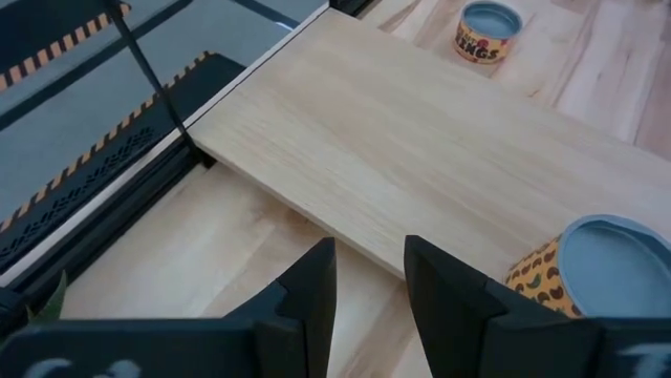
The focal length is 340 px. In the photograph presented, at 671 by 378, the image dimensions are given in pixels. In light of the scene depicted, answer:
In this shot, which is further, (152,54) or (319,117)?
(152,54)

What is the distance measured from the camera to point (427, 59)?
31.0cm

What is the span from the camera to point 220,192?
11.40 inches

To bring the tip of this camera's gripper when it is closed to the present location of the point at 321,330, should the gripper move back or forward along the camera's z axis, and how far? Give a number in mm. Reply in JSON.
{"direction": "back", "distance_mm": 36}

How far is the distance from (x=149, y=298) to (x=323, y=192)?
0.491ft

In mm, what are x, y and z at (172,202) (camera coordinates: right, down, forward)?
(-140, 8, 284)

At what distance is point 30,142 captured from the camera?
1354mm

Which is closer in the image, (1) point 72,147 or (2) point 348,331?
(2) point 348,331

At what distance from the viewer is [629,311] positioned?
159mm

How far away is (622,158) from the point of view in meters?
0.263

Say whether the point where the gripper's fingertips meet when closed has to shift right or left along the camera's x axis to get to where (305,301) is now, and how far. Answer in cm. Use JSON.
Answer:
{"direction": "left", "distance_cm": 1.6}

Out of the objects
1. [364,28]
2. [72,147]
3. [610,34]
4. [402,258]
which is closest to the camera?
[402,258]

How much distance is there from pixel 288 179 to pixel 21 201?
1495mm

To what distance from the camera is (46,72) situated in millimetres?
1534

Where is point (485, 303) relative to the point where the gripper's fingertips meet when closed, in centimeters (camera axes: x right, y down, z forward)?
(1.8, 0.2, -4.6)

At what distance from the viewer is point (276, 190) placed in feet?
0.794

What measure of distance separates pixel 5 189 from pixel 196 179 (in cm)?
147.1

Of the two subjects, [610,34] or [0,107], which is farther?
[0,107]

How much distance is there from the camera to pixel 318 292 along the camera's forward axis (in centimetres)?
7.0

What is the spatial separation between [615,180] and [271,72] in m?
0.288

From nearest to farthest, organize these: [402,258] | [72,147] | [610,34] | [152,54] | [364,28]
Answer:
[402,258]
[364,28]
[610,34]
[72,147]
[152,54]

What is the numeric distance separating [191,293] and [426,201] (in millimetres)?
184

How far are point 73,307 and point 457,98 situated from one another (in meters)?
0.338

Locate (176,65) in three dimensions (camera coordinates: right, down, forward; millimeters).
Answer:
(-754, -590, 1567)

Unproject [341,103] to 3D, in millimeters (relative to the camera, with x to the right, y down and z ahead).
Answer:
(2, -74, 282)

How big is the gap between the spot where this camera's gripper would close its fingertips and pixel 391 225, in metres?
0.124

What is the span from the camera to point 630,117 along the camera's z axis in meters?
0.343
